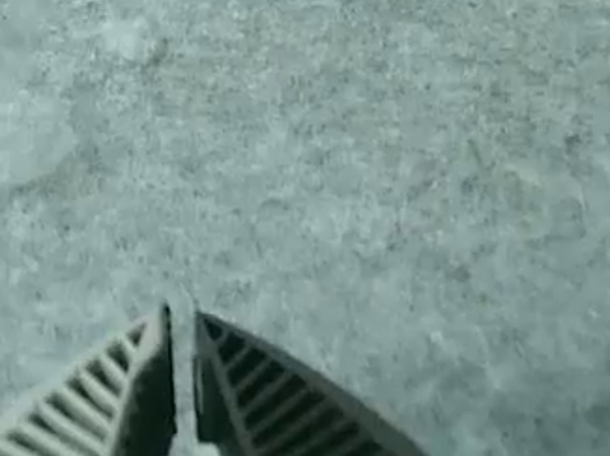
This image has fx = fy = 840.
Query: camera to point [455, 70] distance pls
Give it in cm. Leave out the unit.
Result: 22.2
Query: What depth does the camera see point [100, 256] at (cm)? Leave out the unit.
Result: 20.1
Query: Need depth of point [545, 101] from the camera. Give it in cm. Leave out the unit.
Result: 21.5
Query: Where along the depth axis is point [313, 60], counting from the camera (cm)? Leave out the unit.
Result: 22.7
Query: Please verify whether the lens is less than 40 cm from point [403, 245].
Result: yes
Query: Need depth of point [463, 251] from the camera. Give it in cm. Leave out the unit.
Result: 19.6
